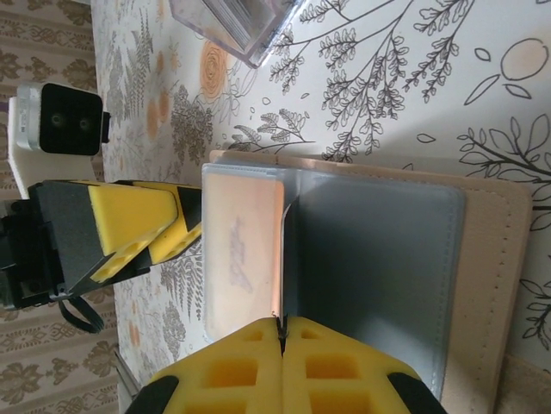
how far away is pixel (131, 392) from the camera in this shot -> about 530 mm
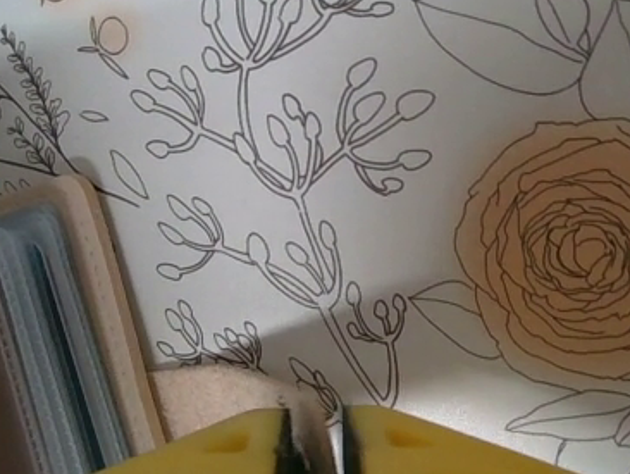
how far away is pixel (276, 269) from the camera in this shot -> about 118 mm
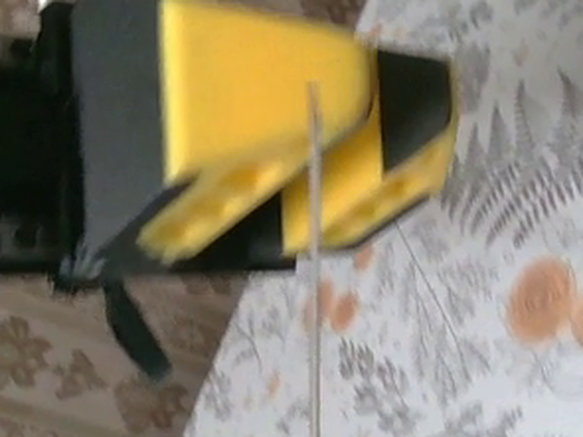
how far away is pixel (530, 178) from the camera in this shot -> about 393 mm
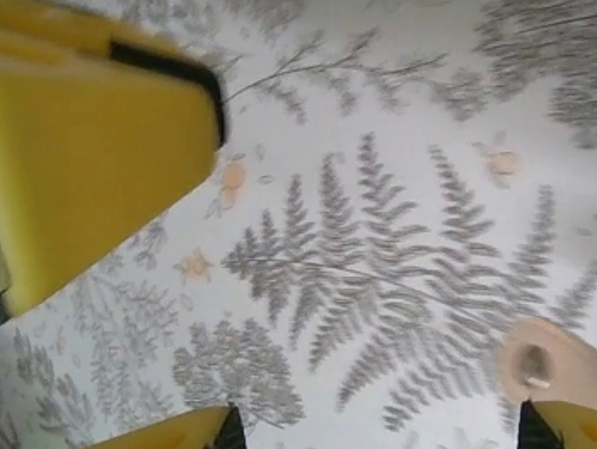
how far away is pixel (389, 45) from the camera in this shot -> about 243 mm
